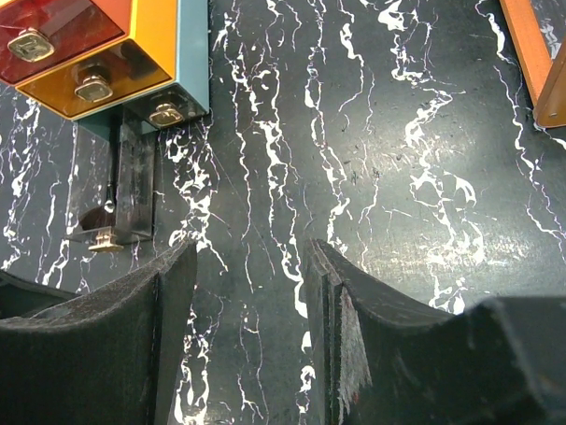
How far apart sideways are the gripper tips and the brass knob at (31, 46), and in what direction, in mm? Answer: left by 211 mm
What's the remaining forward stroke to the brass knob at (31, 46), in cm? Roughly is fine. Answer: about 25 cm
